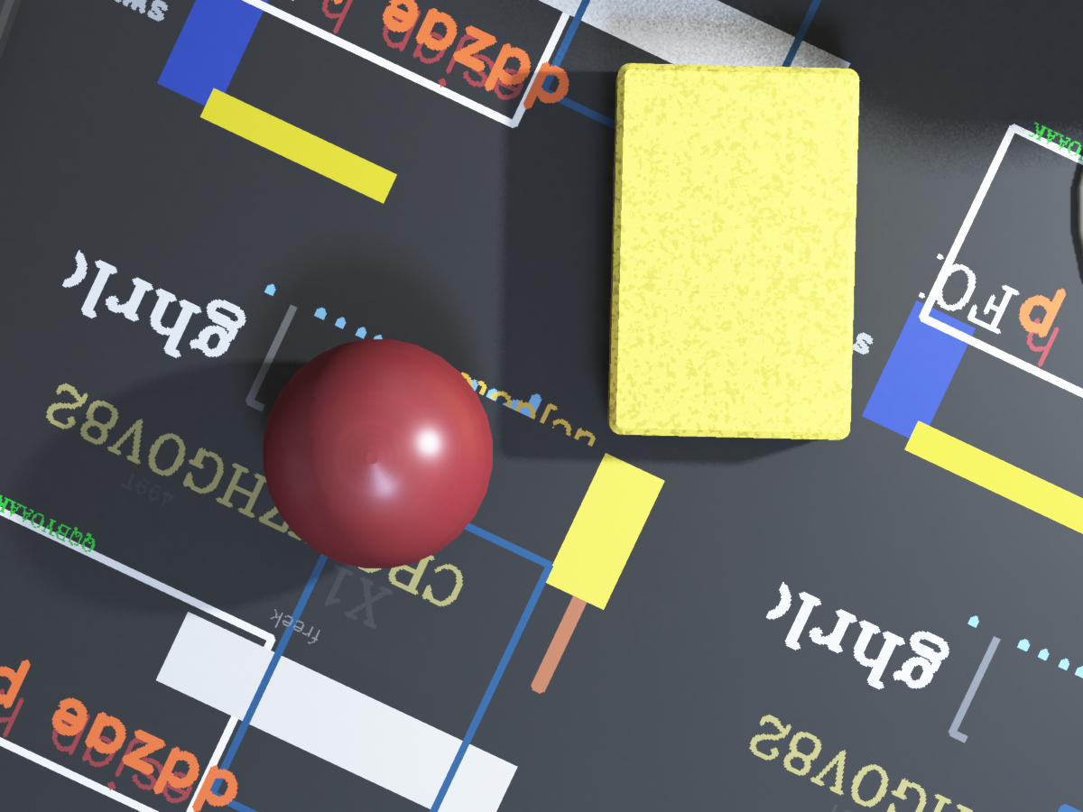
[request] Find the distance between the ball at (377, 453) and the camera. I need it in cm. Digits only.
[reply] 83.4
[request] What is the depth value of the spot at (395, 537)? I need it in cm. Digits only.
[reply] 84.5
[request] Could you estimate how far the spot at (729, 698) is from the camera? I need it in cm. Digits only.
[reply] 90.3
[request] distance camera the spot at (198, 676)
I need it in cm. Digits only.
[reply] 90.3
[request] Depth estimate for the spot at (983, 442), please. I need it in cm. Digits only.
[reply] 90.1
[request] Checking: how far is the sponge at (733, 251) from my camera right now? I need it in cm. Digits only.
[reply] 87.0
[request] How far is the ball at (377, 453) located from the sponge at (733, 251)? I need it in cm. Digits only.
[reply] 12.2
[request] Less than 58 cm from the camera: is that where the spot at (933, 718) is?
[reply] nope
